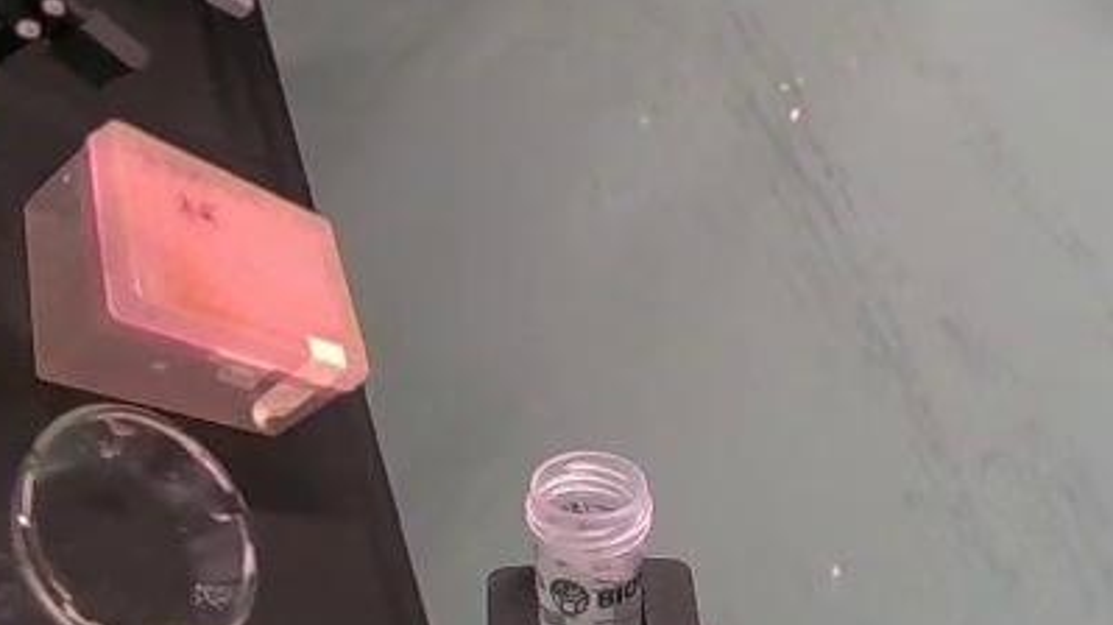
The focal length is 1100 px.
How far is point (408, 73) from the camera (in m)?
1.080
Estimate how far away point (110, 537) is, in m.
0.182
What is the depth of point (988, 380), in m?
0.696
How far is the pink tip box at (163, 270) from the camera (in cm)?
40.8
